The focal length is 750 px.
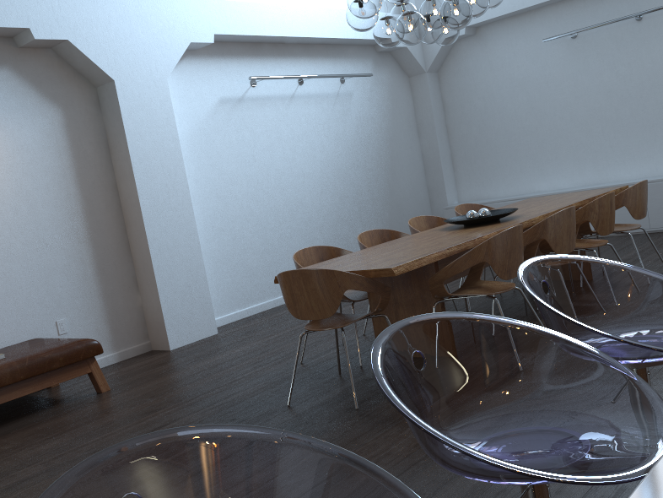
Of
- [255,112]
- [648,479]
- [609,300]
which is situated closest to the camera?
[648,479]

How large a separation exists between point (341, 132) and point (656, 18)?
3961 millimetres

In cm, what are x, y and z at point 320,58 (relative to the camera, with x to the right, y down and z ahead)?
(-14, -239, 943)

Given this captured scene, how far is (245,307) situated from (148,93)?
2.52 meters

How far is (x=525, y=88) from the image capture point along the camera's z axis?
1009cm

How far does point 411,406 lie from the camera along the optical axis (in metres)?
1.36

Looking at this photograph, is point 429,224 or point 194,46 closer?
point 429,224

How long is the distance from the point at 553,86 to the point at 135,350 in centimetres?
632

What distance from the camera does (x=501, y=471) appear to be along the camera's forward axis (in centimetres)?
111

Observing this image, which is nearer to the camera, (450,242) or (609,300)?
(609,300)

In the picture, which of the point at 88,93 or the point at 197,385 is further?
the point at 88,93

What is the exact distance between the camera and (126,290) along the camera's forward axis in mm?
7057

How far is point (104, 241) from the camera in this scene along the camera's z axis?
6922 millimetres

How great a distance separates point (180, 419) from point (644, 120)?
7.08m

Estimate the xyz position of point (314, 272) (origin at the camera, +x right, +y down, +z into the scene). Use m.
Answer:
(-0.10, 0.13, 4.29)

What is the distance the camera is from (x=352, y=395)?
454 centimetres

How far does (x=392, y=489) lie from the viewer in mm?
1013

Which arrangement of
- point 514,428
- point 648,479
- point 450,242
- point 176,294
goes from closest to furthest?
point 648,479 < point 514,428 < point 450,242 < point 176,294

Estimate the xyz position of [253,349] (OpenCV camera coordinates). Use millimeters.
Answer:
(-673, 861, 6420)

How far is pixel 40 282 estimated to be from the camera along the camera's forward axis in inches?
253

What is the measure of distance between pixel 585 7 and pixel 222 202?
5.19 meters

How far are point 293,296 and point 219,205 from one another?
12.4 feet

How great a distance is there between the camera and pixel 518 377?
1.51 m
